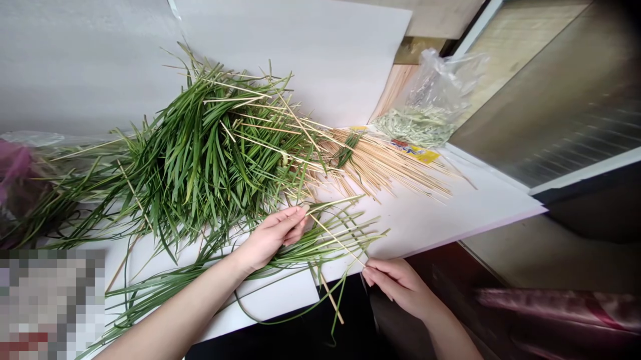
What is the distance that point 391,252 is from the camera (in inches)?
11.11

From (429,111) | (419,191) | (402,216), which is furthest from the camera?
(429,111)

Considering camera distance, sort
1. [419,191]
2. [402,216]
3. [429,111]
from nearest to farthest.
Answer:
1. [402,216]
2. [419,191]
3. [429,111]

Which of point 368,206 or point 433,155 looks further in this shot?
point 433,155

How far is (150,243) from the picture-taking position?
10.74 inches

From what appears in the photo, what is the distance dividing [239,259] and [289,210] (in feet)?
0.327

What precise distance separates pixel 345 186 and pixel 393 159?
194 millimetres

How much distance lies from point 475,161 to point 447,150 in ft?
0.282

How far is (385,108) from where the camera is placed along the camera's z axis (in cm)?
60.5

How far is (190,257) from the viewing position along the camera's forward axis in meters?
0.258

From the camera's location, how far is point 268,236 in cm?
20.4

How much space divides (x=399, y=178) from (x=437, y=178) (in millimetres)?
100

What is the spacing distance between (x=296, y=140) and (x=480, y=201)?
0.469 m

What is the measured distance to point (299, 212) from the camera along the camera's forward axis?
23.3cm

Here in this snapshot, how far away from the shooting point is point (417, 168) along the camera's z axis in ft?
1.454

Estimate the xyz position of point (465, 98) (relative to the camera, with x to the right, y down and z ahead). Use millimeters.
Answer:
(384, -282, 404)

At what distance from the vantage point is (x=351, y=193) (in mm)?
377

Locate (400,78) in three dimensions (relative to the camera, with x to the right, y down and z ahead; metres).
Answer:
(0.277, -0.447, 0.513)

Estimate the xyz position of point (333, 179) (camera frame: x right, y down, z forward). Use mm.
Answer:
(50, -10, 408)

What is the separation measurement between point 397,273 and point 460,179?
1.279 feet

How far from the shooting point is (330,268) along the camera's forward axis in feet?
0.847

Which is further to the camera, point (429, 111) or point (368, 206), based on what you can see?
point (429, 111)
